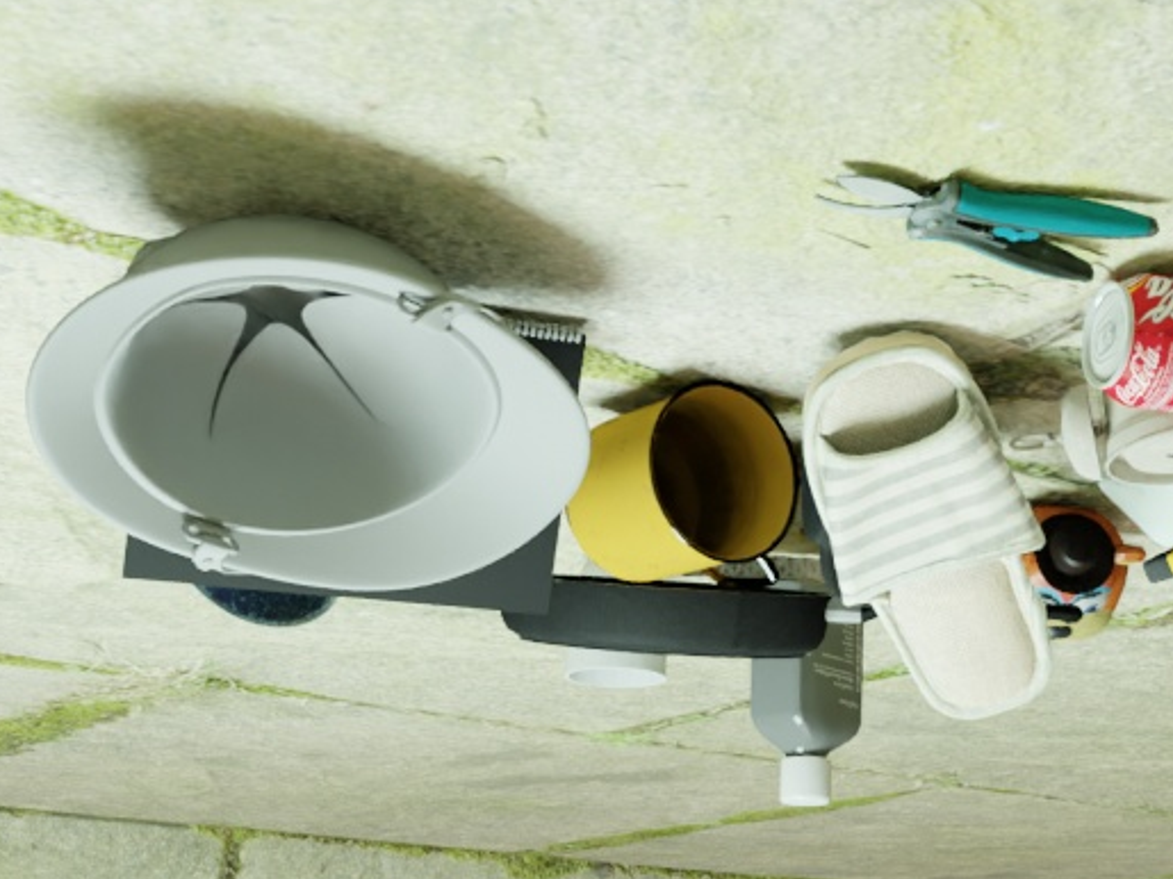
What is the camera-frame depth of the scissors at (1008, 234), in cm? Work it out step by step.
Edge pixels: (840, 175), (1152, 236)
True size across the line of sight ≈ 13.9 cm
Apparent size = sqrt((1152 - 840)^2 + (236 - 175)^2) = 318 px
Focal length ≈ 2090 px
Depth = focal length * true size / apparent size = 2090 * 13.9 / 318 = 91.4 cm
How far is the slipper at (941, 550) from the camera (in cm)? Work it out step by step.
Edge pixels: (850, 347), (1002, 714)
True size across the line of sight ≈ 21.6 cm
Apparent size = sqrt((1002 - 850)^2 + (714 - 347)^2) = 397 px
Depth = focal length * true size / apparent size = 2090 * 21.6 / 397 = 113.7 cm
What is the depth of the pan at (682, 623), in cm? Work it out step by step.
Edge pixels: (505, 612), (826, 631)
True size across the line of sight ≈ 19.6 cm
Apparent size = sqrt((826 - 505)^2 + (631 - 612)^2) = 322 px
Depth = focal length * true size / apparent size = 2090 * 19.6 / 322 = 127.2 cm
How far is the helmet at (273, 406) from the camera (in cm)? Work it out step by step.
Edge pixels: (27, 410), (585, 413)
True size across the line of sight ≈ 25.5 cm
Apparent size = sqrt((585 - 27)^2 + (413 - 410)^2) = 558 px
Depth = focal length * true size / apparent size = 2090 * 25.5 / 558 = 95.5 cm
